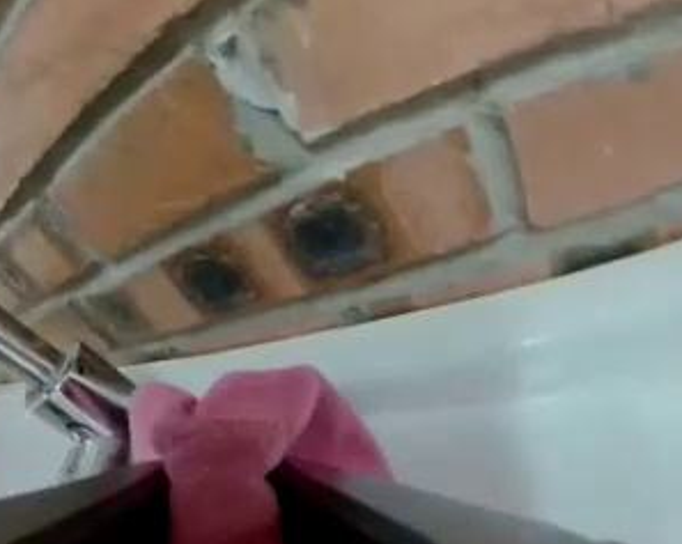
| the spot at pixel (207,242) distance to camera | 14.7cm. |
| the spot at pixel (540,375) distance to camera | 14.4cm. |
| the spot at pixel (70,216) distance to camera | 14.1cm. |
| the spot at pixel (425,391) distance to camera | 15.9cm. |
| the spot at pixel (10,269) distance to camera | 16.9cm. |
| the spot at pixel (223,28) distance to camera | 9.4cm. |
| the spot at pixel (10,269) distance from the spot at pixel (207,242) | 16.9cm. |
